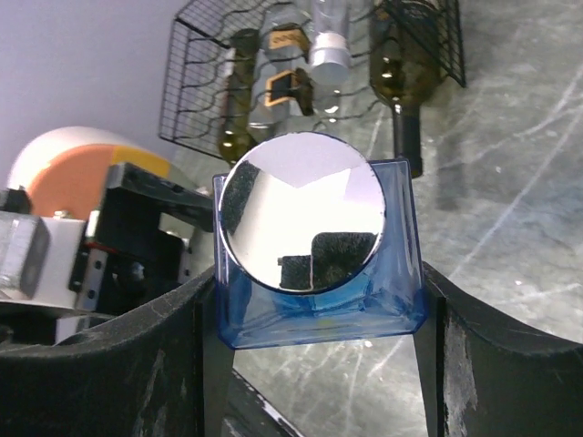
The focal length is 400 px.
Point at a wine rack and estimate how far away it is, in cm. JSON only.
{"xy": [208, 20], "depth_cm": 82.4}
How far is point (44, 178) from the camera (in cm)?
51.0
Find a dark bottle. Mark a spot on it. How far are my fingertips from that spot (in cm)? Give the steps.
Where the fingertips would meet: pixel (329, 266), depth ≈ 14.9 cm
Dark bottle: pixel (404, 61), depth ≈ 38.8 cm
Ahead = object depth - fingertip depth = 38.8 - 14.9 = 23.9 cm
Right of the fingertips ≈ 6.4 cm
Down from the fingertips ≈ -17.1 cm
Straight-line distance = √(ahead² + right² + down²) = √(23.9² + 6.4² + (-17.1)²) = 30.1 cm
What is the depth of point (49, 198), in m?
0.518
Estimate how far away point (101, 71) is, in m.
0.717
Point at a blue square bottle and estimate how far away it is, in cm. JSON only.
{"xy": [373, 307], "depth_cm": 10.8}
